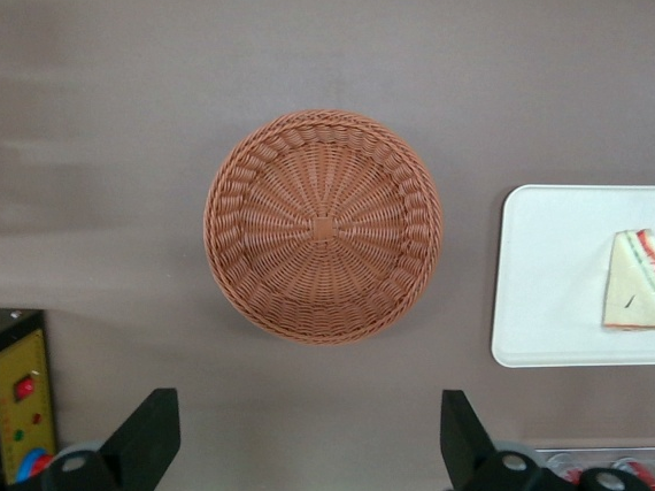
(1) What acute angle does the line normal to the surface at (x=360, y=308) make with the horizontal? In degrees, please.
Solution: approx. 51 deg
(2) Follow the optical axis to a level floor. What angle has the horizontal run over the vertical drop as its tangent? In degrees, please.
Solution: approx. 11 deg
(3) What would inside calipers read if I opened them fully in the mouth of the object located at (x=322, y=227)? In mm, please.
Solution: approx. 276mm
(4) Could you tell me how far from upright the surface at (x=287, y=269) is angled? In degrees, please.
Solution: approx. 89 deg
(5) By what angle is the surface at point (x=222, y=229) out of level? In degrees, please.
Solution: approx. 58 deg
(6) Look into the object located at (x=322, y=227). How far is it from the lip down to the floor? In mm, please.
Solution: approx. 43mm
